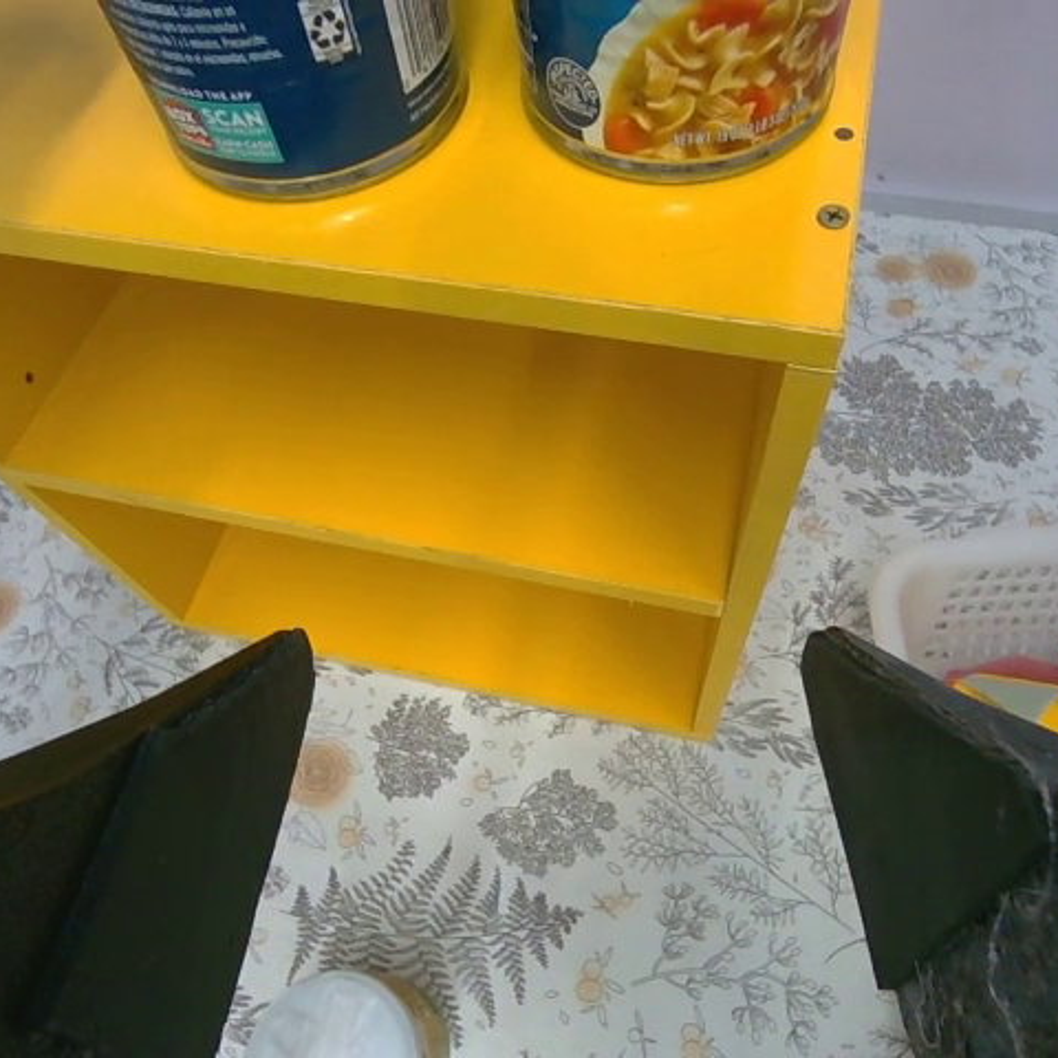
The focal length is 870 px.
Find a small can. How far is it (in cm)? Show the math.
Location: (283, 98)
Edge pixels: (150, 99), (461, 99)
Size in the image = 461 - 150 = 311 px
Actual size ≈ 7.7 cm
Depth = focal length · actual size / size in the image = 870 · 7.7 / 311 = 21.5 cm
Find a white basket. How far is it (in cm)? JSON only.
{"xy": [955, 605], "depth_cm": 45.6}
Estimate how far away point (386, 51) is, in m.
0.202
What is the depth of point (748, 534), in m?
0.281
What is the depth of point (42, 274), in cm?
38.1
